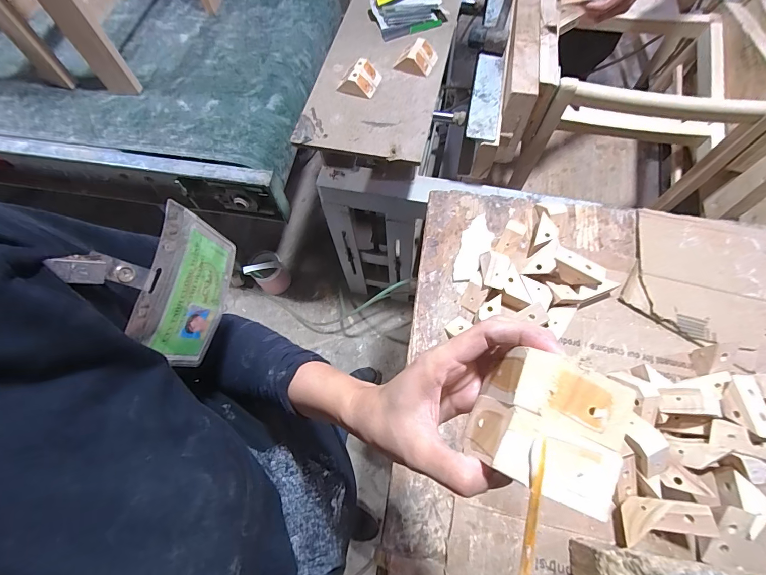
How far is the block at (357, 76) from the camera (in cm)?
77.7
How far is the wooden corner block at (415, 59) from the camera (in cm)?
79.6
